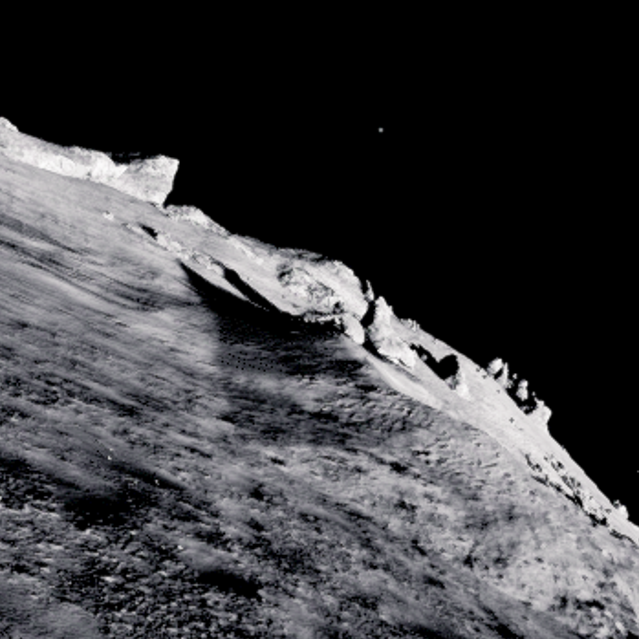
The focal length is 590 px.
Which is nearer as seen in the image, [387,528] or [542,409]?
[387,528]

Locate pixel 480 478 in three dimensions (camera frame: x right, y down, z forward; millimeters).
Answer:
(4574, 4459, 18644)

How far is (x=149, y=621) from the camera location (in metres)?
3.44

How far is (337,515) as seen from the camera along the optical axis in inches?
406

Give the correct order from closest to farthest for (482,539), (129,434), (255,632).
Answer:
(255,632) < (129,434) < (482,539)

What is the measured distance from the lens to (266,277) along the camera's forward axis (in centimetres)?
4806

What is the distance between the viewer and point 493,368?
81.7 m

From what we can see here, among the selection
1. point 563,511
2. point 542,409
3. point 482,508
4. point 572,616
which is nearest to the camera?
point 572,616

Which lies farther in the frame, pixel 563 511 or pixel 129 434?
pixel 563 511

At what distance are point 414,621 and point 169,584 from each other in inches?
154

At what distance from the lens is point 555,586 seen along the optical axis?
14229 mm

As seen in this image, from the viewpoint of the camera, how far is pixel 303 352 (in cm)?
2339

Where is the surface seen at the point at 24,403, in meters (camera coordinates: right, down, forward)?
(-3.20, 0.89, 6.26)

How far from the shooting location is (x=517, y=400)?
80.3 m

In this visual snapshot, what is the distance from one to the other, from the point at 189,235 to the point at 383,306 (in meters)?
17.7

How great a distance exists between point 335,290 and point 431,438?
112ft

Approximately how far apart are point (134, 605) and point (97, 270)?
2252cm

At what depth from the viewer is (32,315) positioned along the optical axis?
1109 centimetres

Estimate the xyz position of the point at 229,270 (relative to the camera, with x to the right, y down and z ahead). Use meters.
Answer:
(-6.47, -3.63, 41.08)

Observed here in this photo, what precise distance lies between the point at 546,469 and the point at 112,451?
5109cm

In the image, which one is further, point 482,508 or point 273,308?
point 273,308

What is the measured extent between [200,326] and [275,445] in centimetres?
1106

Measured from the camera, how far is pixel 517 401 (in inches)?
3165
